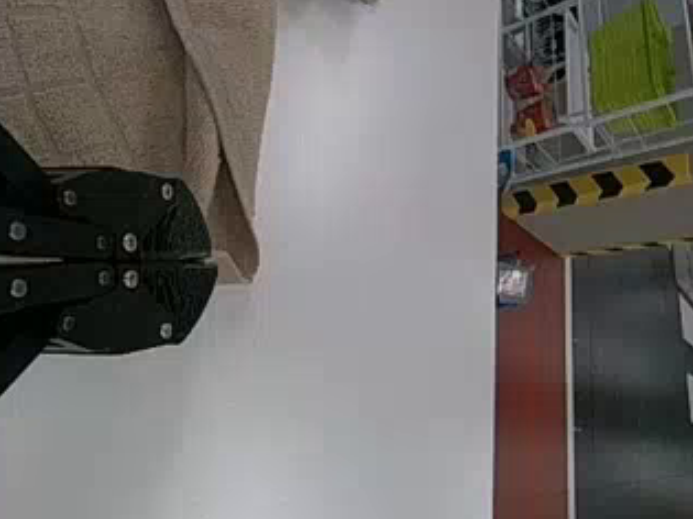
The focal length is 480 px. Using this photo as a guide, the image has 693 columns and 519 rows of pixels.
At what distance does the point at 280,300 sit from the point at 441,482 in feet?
0.72

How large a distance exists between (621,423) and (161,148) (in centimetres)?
393.9

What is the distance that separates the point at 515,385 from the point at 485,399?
1943 millimetres

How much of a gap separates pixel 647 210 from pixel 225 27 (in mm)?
2334

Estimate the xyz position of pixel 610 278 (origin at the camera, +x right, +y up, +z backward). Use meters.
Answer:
(2.049, -0.145, -3.575)

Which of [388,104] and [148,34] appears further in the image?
[388,104]

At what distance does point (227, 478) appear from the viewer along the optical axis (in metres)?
0.26

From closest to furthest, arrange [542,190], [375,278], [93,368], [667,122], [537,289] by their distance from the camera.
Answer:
[93,368] < [375,278] < [667,122] < [542,190] < [537,289]

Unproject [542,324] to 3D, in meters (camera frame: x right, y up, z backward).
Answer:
(1.059, -0.351, -2.519)

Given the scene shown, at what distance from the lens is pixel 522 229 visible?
2.49 m

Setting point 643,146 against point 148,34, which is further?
point 643,146

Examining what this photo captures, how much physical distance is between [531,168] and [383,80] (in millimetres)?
1441

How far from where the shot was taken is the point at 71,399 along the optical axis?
21.4 cm

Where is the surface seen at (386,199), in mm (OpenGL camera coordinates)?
(33, 49, -387)

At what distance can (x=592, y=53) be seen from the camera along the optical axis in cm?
144.5

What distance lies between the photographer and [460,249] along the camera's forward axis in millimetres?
457

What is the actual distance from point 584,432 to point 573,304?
0.77m

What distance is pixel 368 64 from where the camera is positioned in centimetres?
39.3

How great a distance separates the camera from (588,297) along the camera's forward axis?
3144mm

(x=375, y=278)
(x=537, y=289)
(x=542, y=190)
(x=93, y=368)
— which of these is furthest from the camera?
(x=537, y=289)

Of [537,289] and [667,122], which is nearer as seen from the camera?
[667,122]

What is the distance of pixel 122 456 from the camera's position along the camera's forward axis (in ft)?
0.74

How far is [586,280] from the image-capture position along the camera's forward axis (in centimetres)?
316.3
